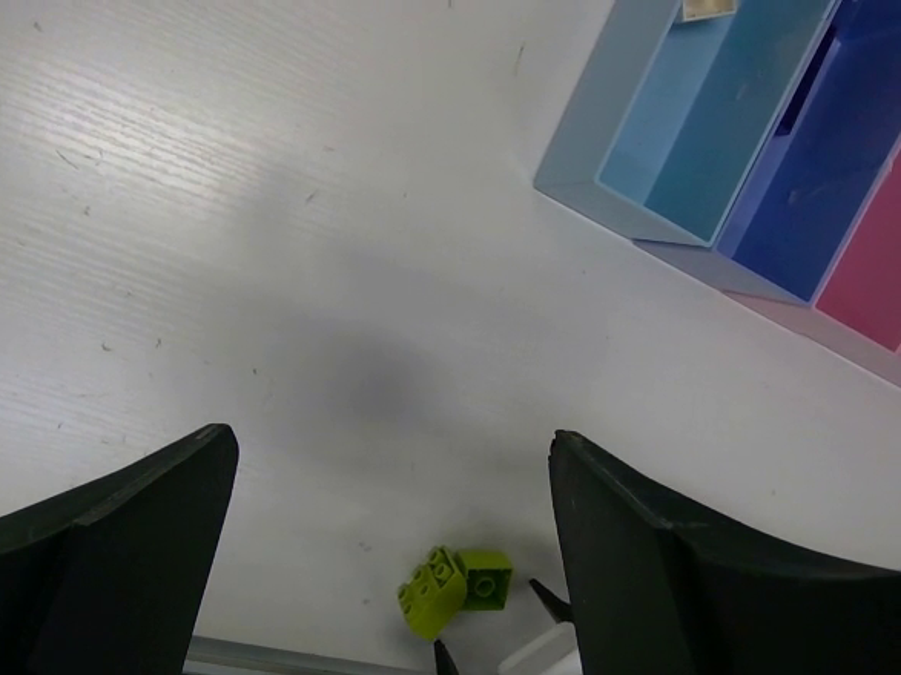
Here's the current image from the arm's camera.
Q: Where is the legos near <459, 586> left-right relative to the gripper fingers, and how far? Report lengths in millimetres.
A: right 36mm
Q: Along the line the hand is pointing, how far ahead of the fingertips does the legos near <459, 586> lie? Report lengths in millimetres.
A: 50mm
